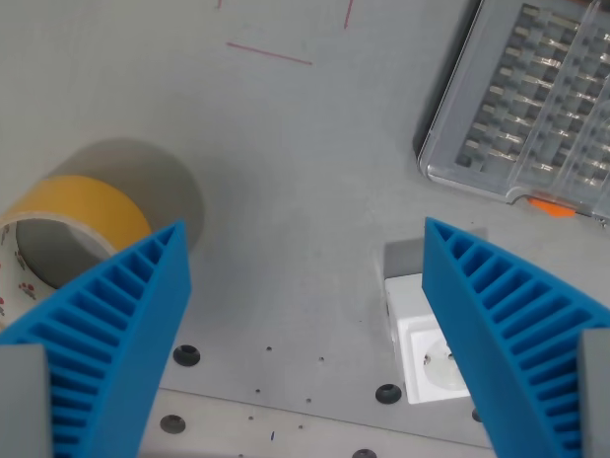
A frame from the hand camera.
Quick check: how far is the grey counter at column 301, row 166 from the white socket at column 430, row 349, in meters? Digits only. 0.131
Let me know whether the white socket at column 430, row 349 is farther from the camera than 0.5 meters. No
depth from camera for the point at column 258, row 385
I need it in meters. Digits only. 0.410
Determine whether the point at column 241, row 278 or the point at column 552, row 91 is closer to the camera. point at column 552, row 91
